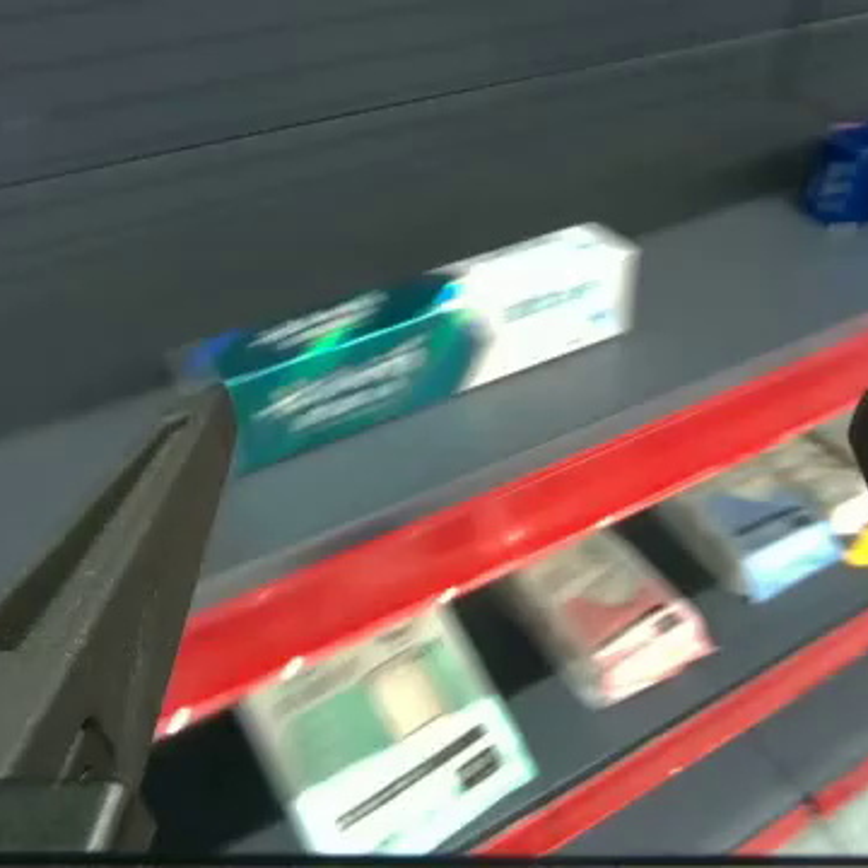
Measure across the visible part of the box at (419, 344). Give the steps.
Real size ≈ 5.7 cm
Edge pixels: (400, 286), (438, 400)
Size in pixels = √((438 - 400)² + (400 - 286)²) = 120 px
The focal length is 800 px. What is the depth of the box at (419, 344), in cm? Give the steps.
Depth = focal length · real size / size in pixels = 800 · 5.7 / 120 = 38.0 cm
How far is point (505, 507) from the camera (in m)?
0.35
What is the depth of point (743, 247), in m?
0.49
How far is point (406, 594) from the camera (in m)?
0.34
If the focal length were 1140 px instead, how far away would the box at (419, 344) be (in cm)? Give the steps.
Depth = focal length · real size / size in pixels = 1140 · 5.7 / 120 = 54.1 cm
